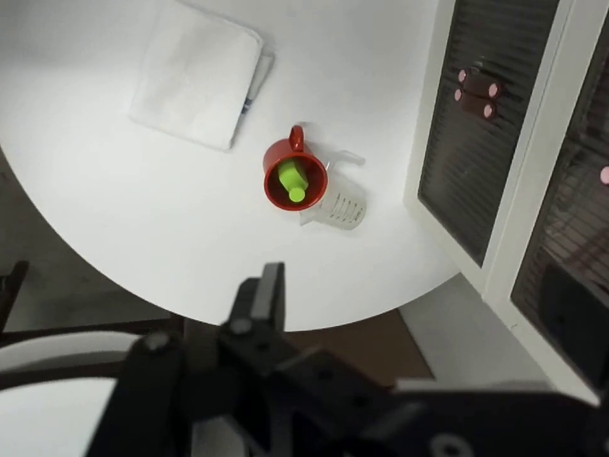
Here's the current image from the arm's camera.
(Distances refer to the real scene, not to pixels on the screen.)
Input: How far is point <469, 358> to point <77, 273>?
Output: 126.2 centimetres
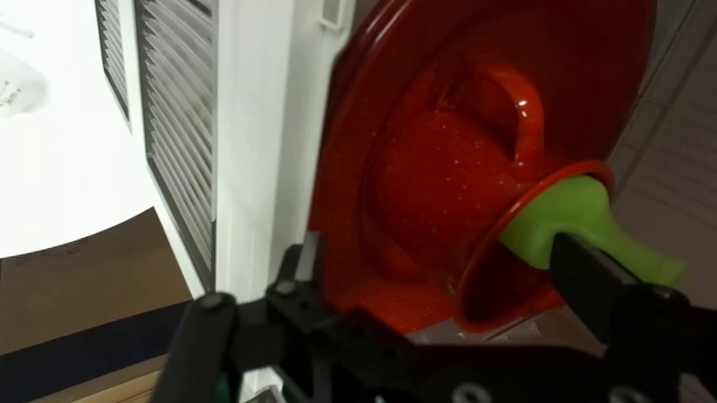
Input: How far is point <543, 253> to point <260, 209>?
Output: 11.1 centimetres
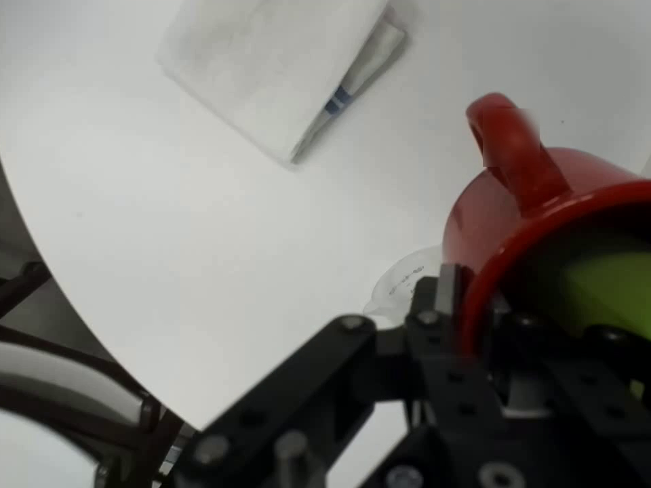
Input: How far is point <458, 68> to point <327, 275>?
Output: 22.6 centimetres
